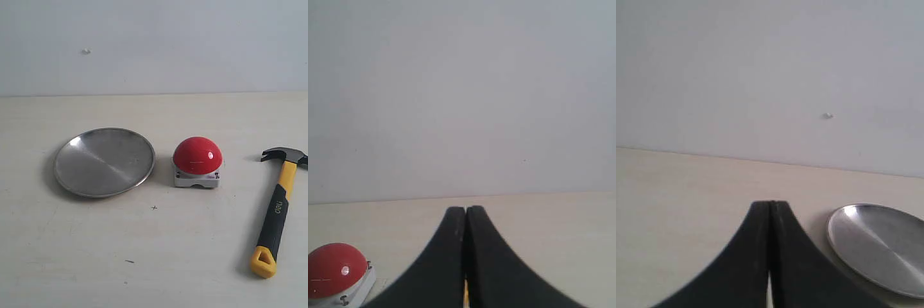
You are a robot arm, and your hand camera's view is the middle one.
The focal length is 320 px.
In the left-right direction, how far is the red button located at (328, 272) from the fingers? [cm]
That's 16.6 cm to the left.
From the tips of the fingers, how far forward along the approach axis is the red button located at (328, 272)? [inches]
Something like 8.6 in.
